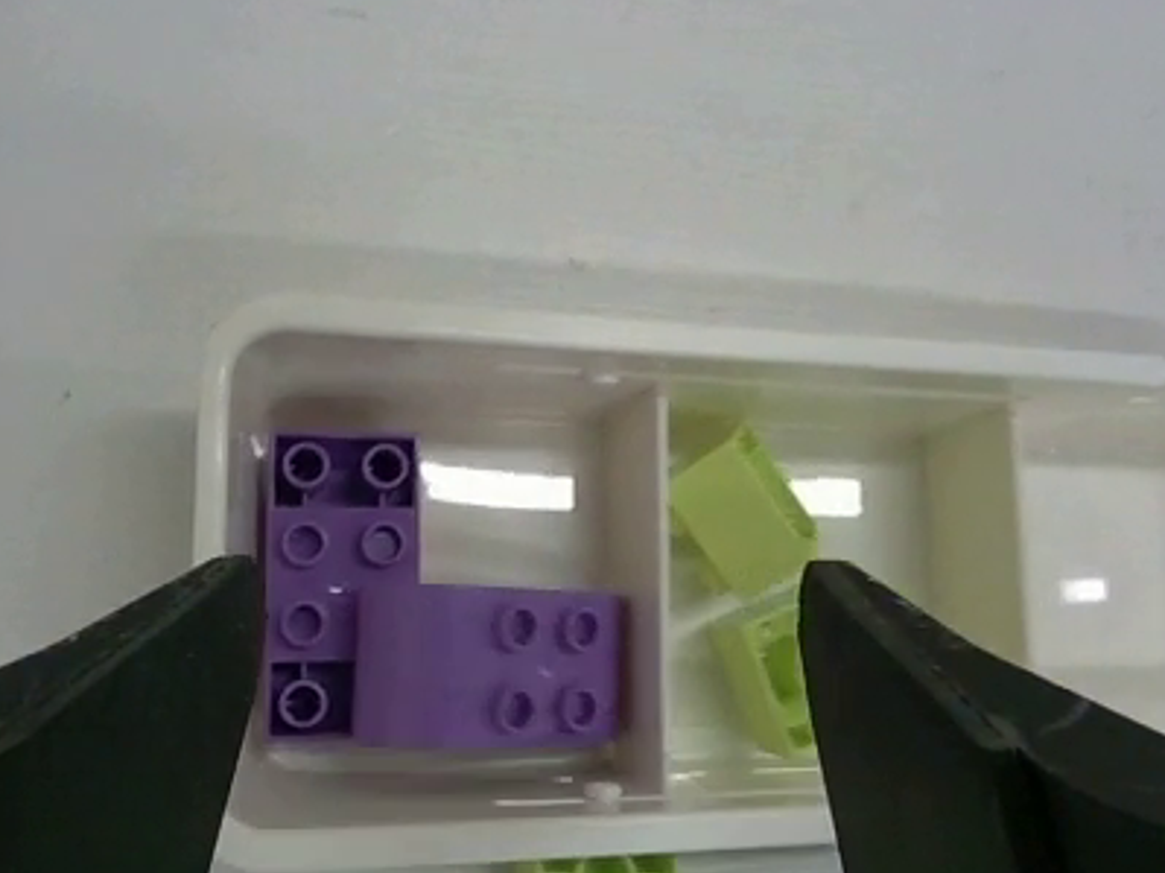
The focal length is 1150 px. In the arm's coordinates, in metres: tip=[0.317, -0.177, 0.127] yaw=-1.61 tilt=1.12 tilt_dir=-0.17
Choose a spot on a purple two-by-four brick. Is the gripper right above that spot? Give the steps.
Purple two-by-four brick: at (340, 489)
Spot straight below the gripper: (457, 625)
Gap right in the image ≈ -0.022 m
Gap up in the image ≈ 0.030 m
Image right, in the arm's axes = (cos(yaw), sin(yaw)) = (cos(-1.61), sin(-1.61)) = (-0.039, -0.999)
Image up, in the arm's axes = (-sin(yaw), cos(yaw)) = (0.999, -0.039)
Move = gap right × image right + gap up × image up = -0.022 × (-0.039, -0.999) + 0.030 × (0.999, -0.039) = (0.031, 0.021) m
Goal = tip + move = (0.317, -0.177) + (0.031, 0.021) = (0.348, -0.156) m
Length of the move = √(0.031² + 0.021²) = 0.037 m
Lined up (within 0.02 m)? 0.037 ≥ 0.02, so no
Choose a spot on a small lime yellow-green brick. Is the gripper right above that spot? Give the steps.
Small lime yellow-green brick: at (737, 503)
Spot straight below the gripper: (457, 625)
Gap right in the image ≈ 0.060 m
Gap up in the image ≈ 0.027 m
Image right, in the arm's axes = (cos(yaw), sin(yaw)) = (cos(-1.61), sin(-1.61)) = (-0.039, -0.999)
Image up, in the arm's axes = (-sin(yaw), cos(yaw)) = (0.999, -0.039)
Move = gap right × image right + gap up × image up = 0.060 × (-0.039, -0.999) + 0.027 × (0.999, -0.039) = (0.025, -0.061) m
Goal = tip + move = (0.317, -0.177) + (0.025, -0.061) = (0.342, -0.238) m
Length of the move = √(0.025² + (-0.061)²) = 0.066 m
Lined up (within 0.02 m)? 0.066 ≥ 0.02, so no
